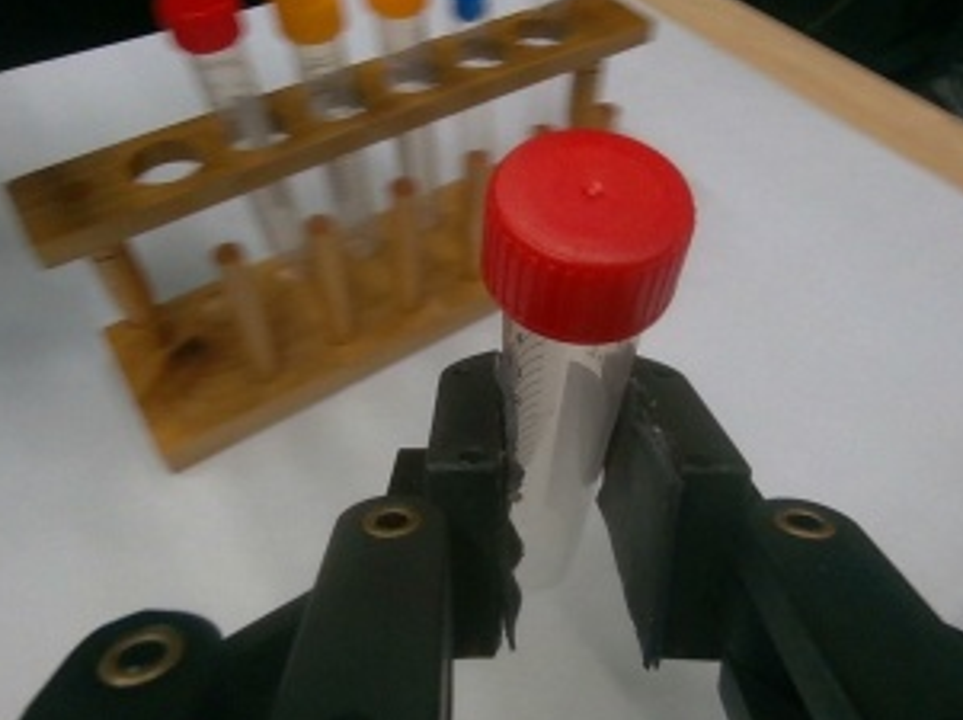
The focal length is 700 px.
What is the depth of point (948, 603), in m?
0.23
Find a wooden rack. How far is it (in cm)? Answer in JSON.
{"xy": [203, 382], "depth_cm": 25.2}
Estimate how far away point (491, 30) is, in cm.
27.0
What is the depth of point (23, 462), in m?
0.25
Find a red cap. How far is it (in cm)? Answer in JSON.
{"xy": [590, 212], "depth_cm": 6.1}
